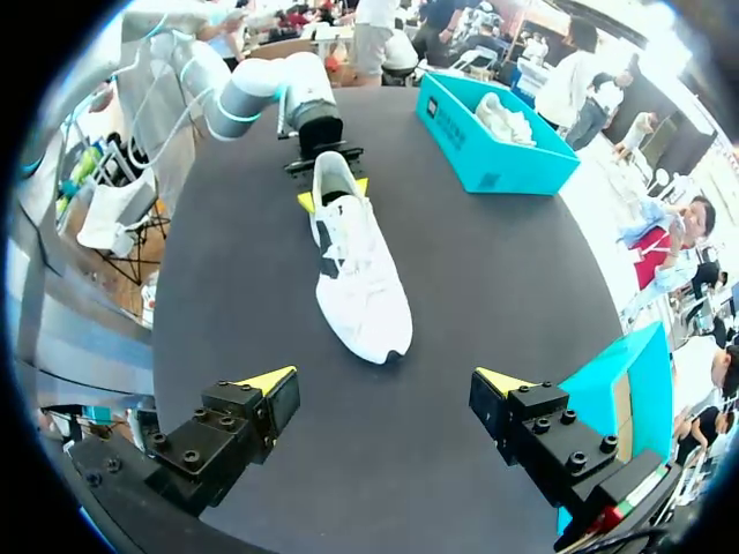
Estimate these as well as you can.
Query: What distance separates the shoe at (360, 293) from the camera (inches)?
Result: 10.8 in.
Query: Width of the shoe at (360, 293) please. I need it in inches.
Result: 3.5 in.
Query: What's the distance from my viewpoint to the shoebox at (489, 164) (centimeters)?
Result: 38.6 cm.
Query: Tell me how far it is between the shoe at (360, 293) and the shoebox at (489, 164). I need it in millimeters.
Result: 340 mm.
